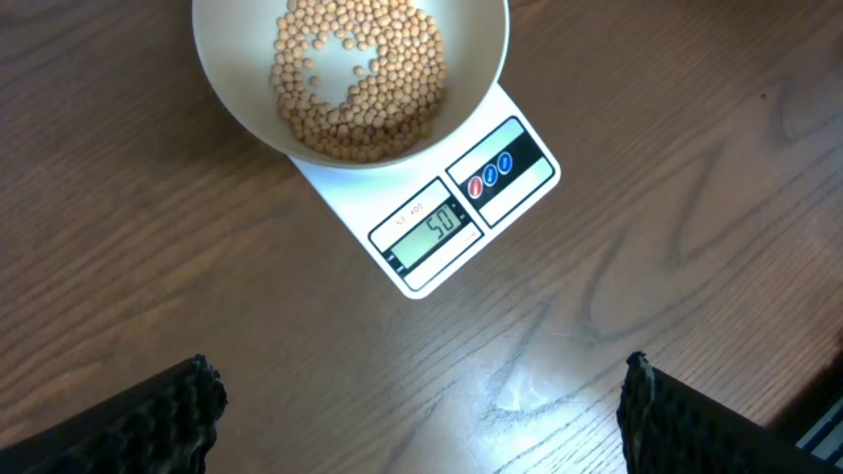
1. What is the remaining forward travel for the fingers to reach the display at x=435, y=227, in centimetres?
21.1 cm.
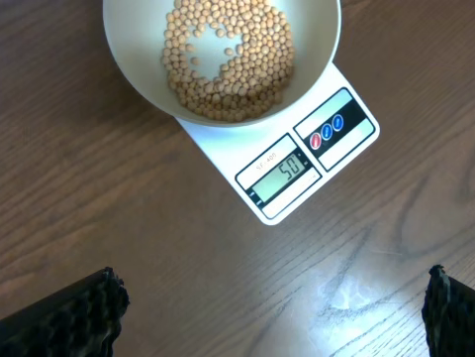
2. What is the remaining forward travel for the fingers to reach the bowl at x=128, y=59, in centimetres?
17.3 cm.
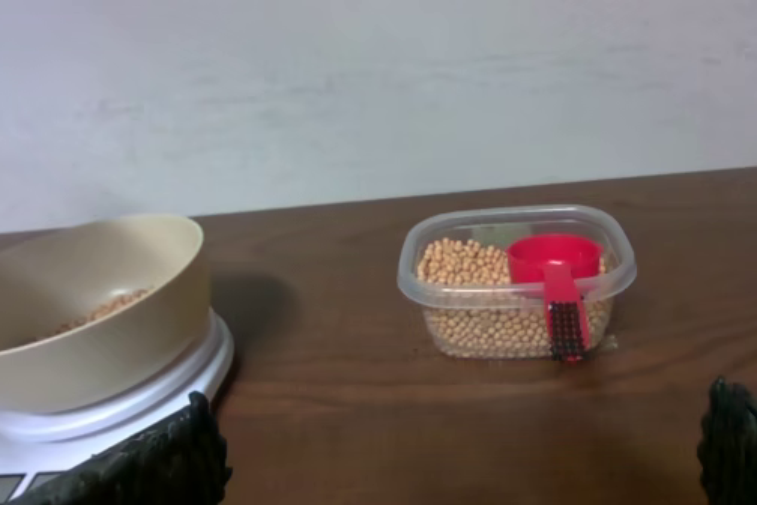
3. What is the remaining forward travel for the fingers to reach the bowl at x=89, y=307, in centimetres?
25.9 cm.
